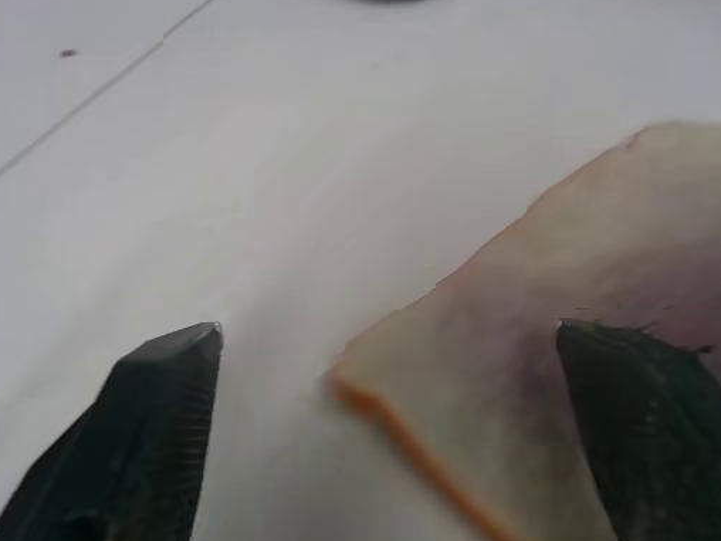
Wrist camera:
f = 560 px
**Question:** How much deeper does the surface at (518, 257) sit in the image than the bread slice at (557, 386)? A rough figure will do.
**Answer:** 2 cm

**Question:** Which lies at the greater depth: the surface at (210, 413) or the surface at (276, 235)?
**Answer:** the surface at (276, 235)

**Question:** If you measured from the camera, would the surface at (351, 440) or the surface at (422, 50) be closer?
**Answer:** the surface at (351, 440)

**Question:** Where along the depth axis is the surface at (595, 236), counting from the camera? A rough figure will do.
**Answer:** 13 cm

